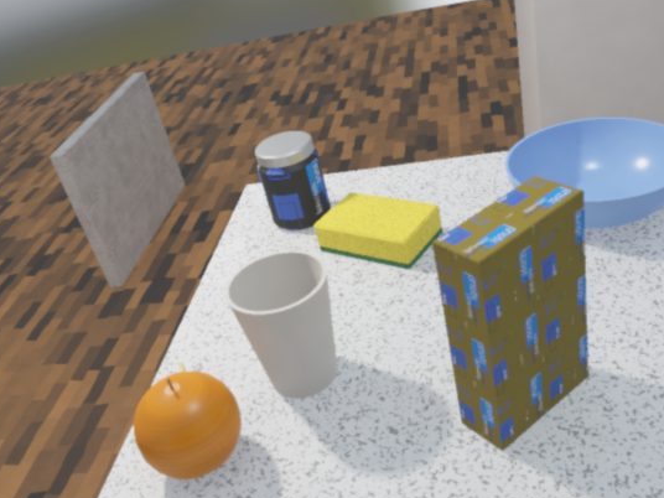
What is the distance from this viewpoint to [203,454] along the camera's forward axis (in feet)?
1.605

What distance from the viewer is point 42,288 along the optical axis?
2.702 m

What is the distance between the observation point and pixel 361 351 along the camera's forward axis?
605 millimetres

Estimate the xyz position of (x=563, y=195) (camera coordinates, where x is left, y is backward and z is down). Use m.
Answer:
(-0.144, -0.444, -0.034)

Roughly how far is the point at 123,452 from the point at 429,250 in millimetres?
344

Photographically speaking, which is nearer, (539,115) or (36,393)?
(539,115)

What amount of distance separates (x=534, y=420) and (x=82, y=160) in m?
2.192

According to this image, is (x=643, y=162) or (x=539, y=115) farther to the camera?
(x=539, y=115)

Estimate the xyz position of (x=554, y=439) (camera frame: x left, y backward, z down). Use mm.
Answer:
(-152, -490, 130)

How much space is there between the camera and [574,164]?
0.755 meters

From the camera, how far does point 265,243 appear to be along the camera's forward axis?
2.589 feet

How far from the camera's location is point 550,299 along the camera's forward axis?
18.19 inches

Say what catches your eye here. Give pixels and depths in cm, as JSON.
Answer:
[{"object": "jar", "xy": [292, 180], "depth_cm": 75.6}, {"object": "bowl", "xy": [607, 165], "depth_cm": 74.5}, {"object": "cup", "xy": [290, 330], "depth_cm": 52.3}, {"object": "box", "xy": [515, 307], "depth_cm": 44.1}]

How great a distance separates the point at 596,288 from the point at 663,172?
17.0 cm

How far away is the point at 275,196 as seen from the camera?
30.41 inches

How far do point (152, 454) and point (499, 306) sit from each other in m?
0.259

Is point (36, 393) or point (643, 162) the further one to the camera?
point (36, 393)

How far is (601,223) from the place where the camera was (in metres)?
0.642
